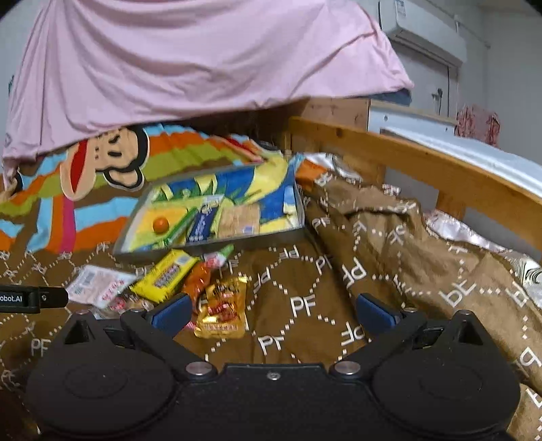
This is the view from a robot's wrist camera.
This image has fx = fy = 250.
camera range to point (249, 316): 30.9cm.
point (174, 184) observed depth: 60.0cm.
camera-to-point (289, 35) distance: 61.1cm.
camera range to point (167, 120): 70.0cm.
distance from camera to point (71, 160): 56.7cm.
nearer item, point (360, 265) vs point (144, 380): Point (144, 380).
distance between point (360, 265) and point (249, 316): 15.2cm.
